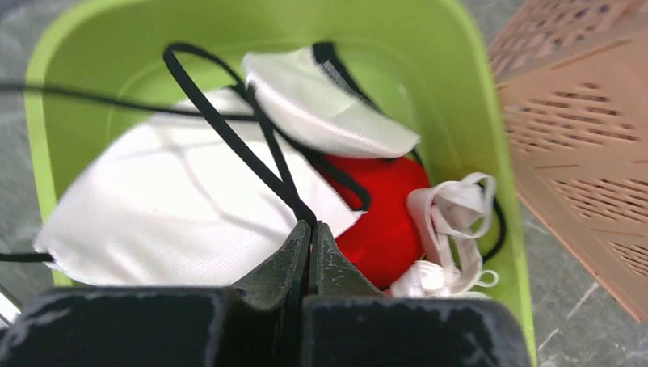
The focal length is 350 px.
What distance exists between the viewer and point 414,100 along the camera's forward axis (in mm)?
299

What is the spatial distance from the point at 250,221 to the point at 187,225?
3.3 centimetres

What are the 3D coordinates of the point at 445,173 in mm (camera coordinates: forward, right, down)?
(292, 103, -8)

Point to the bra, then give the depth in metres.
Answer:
(173, 211), 0.191 metres

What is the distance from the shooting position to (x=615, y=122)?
19.5 centimetres

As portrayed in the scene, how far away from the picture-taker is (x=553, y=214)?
317 millimetres

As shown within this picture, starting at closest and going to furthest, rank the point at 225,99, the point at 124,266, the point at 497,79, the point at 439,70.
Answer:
1. the point at 124,266
2. the point at 225,99
3. the point at 497,79
4. the point at 439,70

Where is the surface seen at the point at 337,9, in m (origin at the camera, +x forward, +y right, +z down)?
(0.248, 0.010, -0.123)

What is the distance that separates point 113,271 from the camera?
0.587 feet

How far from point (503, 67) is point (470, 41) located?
0.035 meters

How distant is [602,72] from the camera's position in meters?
0.177

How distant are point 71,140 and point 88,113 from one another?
2.6cm

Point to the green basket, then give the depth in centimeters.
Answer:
[471,114], 25.4 centimeters

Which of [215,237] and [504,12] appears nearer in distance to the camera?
[215,237]

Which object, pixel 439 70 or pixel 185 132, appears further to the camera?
pixel 439 70

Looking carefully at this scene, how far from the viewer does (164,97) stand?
0.262m

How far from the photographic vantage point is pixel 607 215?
0.875 ft

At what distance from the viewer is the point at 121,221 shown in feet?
0.597

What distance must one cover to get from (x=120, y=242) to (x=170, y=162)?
4.9 cm
